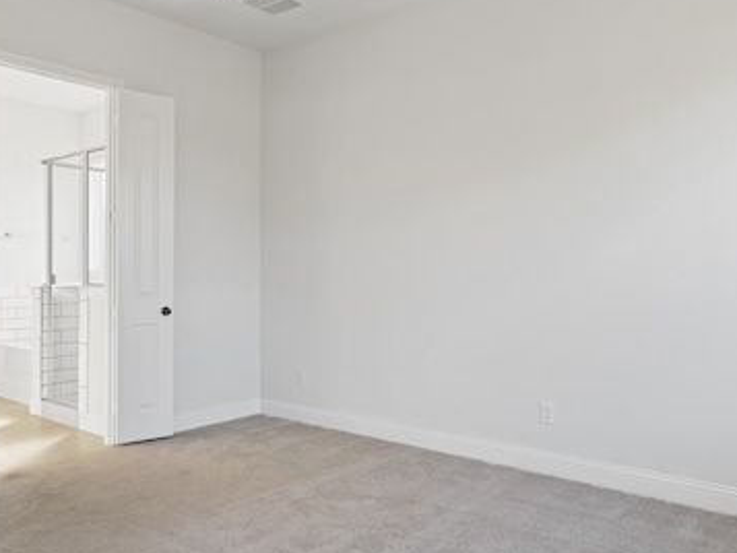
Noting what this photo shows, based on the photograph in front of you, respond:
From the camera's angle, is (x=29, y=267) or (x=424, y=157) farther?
(x=29, y=267)

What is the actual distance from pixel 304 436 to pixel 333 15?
2.94 m

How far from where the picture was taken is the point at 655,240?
3480 millimetres

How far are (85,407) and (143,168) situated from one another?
72.7 inches

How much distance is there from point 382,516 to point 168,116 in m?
3.05

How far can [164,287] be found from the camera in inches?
180

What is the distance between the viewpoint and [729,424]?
10.7 ft

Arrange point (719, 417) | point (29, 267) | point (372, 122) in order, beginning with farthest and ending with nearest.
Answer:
point (29, 267) > point (372, 122) > point (719, 417)

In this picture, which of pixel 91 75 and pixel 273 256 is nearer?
pixel 91 75

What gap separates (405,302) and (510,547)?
1.97 metres

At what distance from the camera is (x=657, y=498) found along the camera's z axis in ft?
11.3

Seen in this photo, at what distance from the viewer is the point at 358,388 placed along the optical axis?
4734mm

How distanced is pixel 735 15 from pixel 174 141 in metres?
3.47

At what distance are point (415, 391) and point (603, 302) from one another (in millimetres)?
1391

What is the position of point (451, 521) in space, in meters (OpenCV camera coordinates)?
(0.38, 1.15, 3.10)

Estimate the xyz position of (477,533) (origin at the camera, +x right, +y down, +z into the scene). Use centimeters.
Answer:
(48, 115, 296)

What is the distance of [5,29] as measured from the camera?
375 cm

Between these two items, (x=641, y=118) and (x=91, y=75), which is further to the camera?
(x=91, y=75)

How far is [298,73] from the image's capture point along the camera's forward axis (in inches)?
201

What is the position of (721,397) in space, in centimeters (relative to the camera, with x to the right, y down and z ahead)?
(172, 59, 330)

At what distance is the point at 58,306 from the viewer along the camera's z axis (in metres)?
5.27

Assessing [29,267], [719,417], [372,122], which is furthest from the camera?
[29,267]

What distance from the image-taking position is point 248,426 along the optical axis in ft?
16.0
